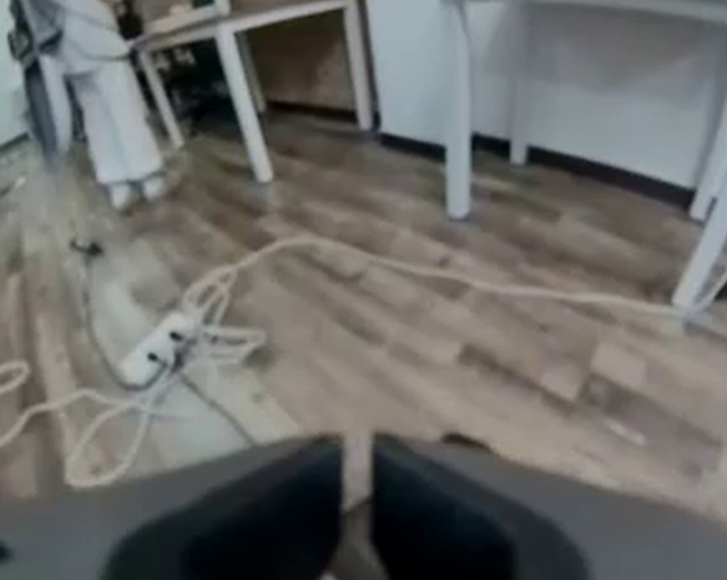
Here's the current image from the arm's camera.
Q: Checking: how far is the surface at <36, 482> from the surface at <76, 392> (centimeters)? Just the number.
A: 27.0
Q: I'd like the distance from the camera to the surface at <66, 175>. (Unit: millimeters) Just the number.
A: 2375
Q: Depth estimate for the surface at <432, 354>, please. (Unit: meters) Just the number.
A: 0.885
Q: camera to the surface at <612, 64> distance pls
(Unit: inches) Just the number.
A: 40.9
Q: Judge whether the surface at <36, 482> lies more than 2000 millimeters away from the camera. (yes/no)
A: no
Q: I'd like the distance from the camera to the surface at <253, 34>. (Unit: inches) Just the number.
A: 88.6
